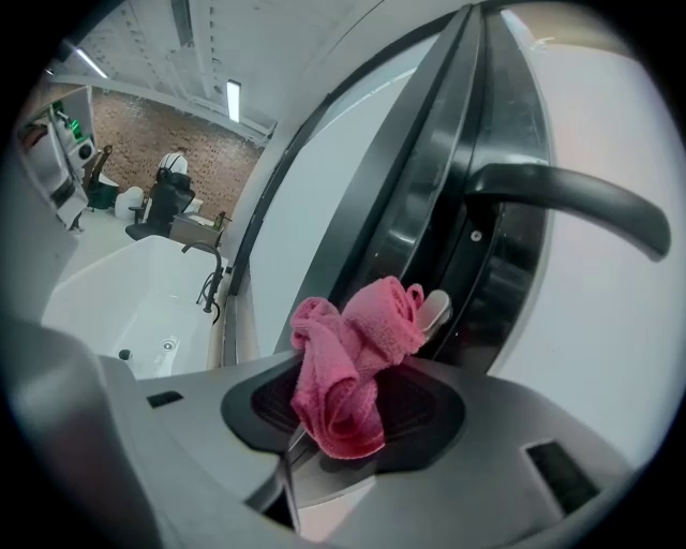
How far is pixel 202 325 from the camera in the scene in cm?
53.3

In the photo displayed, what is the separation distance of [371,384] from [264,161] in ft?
10.436

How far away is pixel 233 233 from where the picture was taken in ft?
7.421

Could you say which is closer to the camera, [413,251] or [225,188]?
[413,251]

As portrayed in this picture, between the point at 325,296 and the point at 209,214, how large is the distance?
4583mm

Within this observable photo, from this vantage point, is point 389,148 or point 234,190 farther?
point 234,190

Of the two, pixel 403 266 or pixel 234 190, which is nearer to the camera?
pixel 403 266

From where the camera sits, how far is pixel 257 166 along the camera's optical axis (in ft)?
7.256

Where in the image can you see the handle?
[572, 202]

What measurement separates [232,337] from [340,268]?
4.379 feet

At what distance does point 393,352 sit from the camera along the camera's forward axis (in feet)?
0.229

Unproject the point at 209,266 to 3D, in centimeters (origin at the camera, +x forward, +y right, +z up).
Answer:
(117.4, -118.8, 5.5)

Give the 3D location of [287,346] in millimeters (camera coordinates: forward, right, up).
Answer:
(186, -72, -93)

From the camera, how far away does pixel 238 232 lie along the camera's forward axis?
7.479 ft

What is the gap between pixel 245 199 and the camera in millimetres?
2237

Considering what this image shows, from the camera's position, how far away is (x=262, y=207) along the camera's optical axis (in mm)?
1480

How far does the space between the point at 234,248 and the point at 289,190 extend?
1.941 meters

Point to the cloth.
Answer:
(349,370)

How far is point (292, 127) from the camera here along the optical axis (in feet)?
7.201
